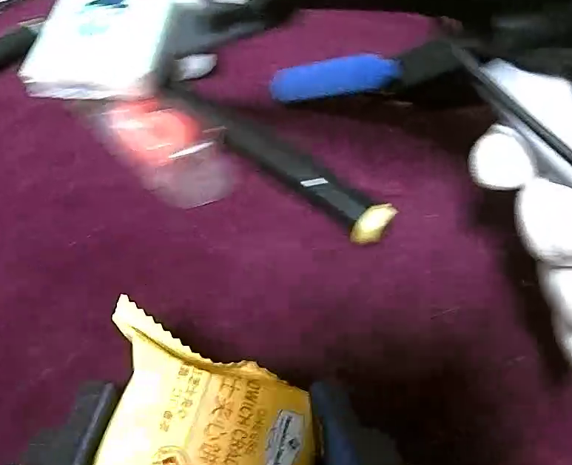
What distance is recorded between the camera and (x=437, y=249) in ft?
0.569

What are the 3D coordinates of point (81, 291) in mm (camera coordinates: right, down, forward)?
(-69, 20, 143)

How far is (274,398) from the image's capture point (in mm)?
98

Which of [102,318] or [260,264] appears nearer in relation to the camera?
[102,318]

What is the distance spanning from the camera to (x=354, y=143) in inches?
8.19

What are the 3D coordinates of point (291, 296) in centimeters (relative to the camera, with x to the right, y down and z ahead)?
(0.2, 2.1, 15.2)

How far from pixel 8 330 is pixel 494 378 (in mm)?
168

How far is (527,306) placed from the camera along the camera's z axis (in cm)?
16.2

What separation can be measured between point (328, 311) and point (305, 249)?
0.086 feet

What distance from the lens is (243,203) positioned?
17.6cm

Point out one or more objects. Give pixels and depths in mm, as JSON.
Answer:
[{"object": "tissue pack", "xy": [103, 43], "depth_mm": 171}, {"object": "black marker", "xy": [280, 161], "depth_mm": 176}, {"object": "red packet", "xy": [162, 146], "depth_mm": 179}]

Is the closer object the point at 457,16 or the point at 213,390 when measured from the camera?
the point at 213,390

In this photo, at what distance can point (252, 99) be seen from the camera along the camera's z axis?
222mm

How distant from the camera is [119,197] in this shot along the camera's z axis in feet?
0.563

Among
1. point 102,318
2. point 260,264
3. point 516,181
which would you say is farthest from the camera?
point 260,264

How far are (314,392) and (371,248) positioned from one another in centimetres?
7.2

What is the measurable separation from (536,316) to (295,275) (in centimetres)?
9.9

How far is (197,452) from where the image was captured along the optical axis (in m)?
0.083
